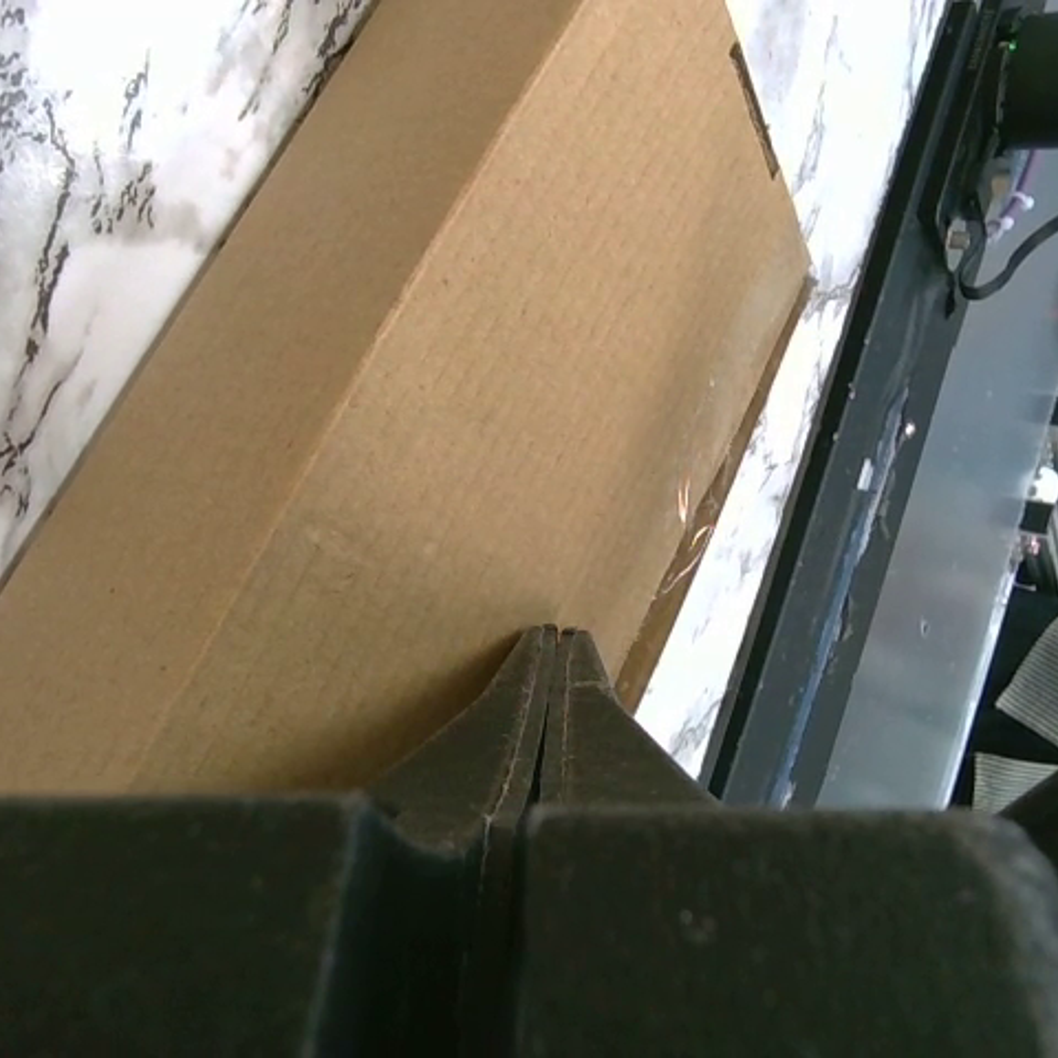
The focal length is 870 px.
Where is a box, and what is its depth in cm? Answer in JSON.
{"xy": [486, 320], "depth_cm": 11.8}
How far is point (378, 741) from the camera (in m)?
0.118
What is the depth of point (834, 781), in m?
0.496
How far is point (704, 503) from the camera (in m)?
0.187
